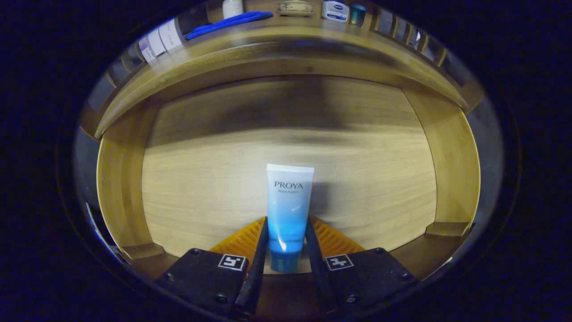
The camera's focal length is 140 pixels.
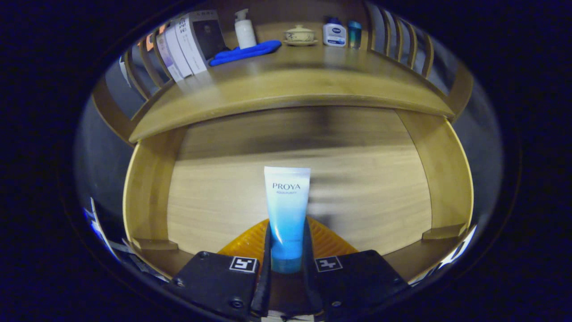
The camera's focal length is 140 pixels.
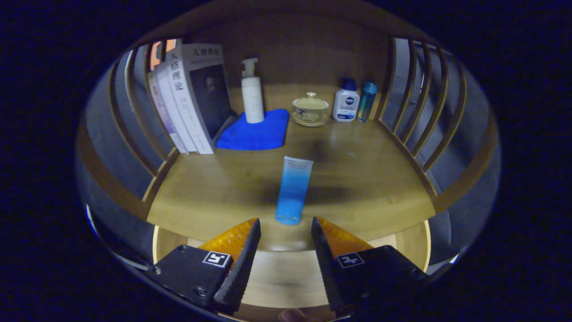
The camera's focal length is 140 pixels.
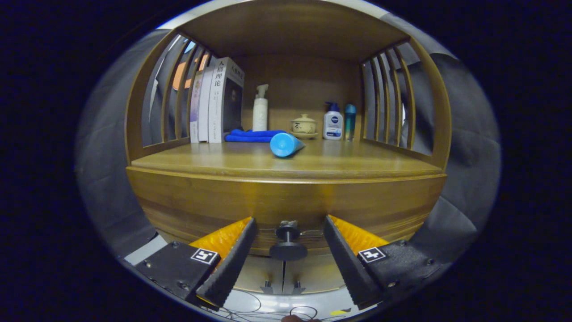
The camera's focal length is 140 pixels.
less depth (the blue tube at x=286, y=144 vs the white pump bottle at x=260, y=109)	the blue tube
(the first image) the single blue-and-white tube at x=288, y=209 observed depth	0.109 metres
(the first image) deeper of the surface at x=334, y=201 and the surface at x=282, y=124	the surface at x=282, y=124
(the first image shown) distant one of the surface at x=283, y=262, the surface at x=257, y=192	the surface at x=257, y=192
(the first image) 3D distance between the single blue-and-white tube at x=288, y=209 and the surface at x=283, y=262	0.066 metres
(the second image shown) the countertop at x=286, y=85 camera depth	0.114 metres
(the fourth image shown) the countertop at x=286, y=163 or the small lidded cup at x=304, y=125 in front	the countertop
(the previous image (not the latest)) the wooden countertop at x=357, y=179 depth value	0.211 metres
